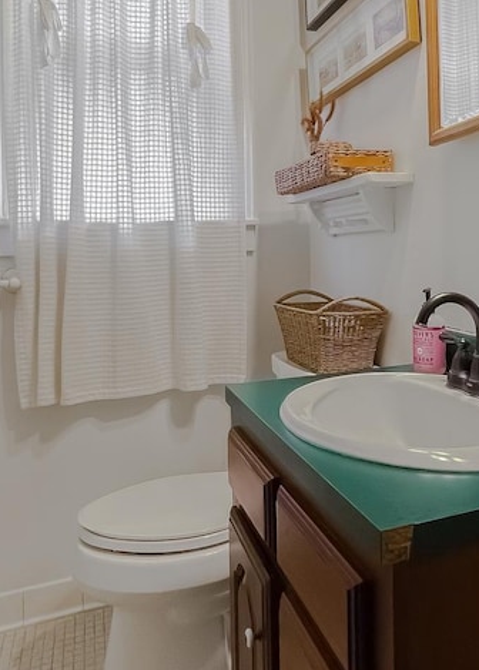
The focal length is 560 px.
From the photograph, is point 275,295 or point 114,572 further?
point 275,295

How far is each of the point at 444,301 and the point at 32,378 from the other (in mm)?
1299

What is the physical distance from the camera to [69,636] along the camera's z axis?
1843 millimetres

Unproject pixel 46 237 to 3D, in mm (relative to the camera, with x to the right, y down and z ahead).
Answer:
(-561, -298, 1746)

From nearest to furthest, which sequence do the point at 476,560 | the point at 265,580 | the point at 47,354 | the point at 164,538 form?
1. the point at 476,560
2. the point at 265,580
3. the point at 164,538
4. the point at 47,354

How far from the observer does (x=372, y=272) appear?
1.56m

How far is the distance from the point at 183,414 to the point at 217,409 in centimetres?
12

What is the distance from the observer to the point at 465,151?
1107 mm

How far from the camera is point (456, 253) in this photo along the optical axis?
1.17m

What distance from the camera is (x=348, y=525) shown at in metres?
0.61

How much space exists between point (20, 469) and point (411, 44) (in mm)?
1659

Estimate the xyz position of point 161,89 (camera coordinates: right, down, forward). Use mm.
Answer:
(-243, -798, 1807)

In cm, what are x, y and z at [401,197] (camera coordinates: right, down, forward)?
(42, -35, 137)

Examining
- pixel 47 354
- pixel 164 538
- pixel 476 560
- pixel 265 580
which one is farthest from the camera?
pixel 47 354

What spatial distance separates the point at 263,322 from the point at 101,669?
1.13 metres

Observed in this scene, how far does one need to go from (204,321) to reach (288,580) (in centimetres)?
117

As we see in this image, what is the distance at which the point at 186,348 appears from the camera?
190cm

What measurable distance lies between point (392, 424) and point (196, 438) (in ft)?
3.54

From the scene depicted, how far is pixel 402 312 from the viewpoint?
140 centimetres

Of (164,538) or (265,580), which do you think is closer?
(265,580)

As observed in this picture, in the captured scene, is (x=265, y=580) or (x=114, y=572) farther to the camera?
(x=114, y=572)

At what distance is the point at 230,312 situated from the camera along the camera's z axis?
1.94 metres

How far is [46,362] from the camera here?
70.5 inches
